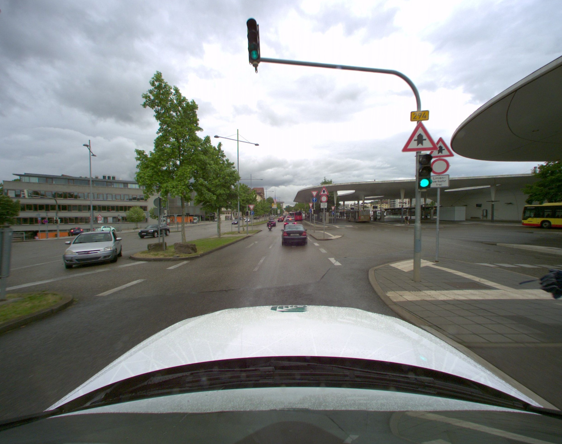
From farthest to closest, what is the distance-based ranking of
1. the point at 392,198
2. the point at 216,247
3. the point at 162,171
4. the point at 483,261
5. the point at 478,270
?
the point at 392,198 → the point at 216,247 → the point at 162,171 → the point at 483,261 → the point at 478,270

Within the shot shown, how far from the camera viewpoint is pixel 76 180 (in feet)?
200

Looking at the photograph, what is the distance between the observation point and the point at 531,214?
27261 millimetres

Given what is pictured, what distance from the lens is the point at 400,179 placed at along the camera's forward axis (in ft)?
125

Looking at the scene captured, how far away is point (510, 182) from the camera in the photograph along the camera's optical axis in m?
35.4

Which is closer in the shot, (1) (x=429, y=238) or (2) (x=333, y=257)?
(2) (x=333, y=257)

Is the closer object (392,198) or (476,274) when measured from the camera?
(476,274)

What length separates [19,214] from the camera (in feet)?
91.8

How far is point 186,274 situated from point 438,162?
9.51 meters

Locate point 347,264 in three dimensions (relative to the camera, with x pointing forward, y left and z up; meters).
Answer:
(7.71, -2.35, -1.49)

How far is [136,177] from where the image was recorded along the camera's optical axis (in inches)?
416

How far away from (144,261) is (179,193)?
11.6 ft

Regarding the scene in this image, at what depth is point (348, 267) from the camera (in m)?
7.28

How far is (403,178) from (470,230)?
15.5 meters

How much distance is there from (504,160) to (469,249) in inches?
752

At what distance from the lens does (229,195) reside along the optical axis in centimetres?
2081

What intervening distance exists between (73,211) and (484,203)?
4024 inches

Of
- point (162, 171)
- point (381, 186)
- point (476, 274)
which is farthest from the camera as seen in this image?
point (381, 186)

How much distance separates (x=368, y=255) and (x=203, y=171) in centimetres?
1022

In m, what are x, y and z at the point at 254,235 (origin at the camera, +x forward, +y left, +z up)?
(25.58, 2.99, -1.51)

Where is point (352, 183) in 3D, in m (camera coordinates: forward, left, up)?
(41.02, -13.38, 7.06)

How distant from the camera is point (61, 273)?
7965 mm
